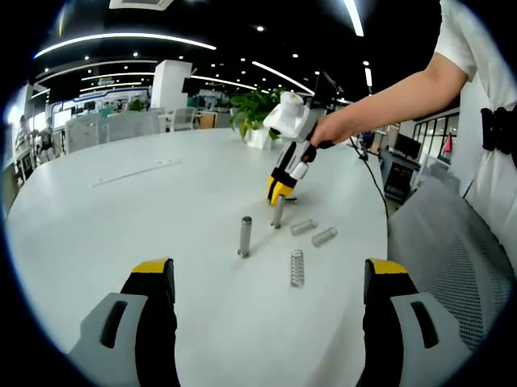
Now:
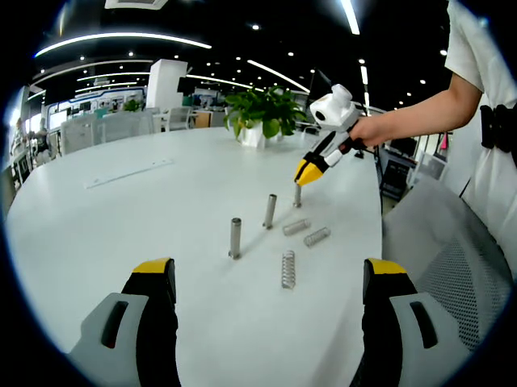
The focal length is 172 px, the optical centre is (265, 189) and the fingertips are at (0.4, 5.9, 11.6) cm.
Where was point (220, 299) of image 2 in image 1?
[228, 297]
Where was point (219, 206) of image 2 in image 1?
[224, 207]
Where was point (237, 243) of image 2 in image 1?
[247, 242]
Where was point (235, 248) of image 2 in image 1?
[244, 247]
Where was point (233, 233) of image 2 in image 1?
[243, 231]
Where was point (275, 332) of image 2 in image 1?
[283, 330]
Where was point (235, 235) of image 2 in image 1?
[245, 233]
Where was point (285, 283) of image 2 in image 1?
[294, 282]
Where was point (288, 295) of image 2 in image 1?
[296, 293]
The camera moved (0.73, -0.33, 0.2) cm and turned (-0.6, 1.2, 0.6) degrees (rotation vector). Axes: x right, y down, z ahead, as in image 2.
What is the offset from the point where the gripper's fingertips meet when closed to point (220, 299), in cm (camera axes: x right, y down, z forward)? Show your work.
In image 1: (228, 297)
Lens distortion: too large to triangulate
Depth ≈ 14.8 cm
Right of the camera ≈ -4.8 cm
Down from the camera ≈ 11.6 cm
From the fingertips = (right, down, depth) - fingertips = (-4.8, 11.6, 14.8) - (0.4, 5.9, 11.6) = (-5.2, 5.7, 3.2) cm
Between the fingers? no
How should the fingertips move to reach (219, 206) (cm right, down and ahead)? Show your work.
In image 1: (224, 207)
Lens distortion: small
With the camera's turn undone = (224, 207) rotated by (0.6, -1.2, -0.6) degrees = (220, 206)
Parallax in x = 220 - 219 = 1 px, too small to triangulate
Depth ≈ 30.4 cm
Right of the camera ≈ -8.4 cm
Down from the camera ≈ 3.2 cm
From the fingertips = (right, down, depth) - fingertips = (-8.4, 3.2, 30.4) - (0.4, 5.9, 11.6) = (-8.8, -2.7, 18.8) cm
Between the fingers? no
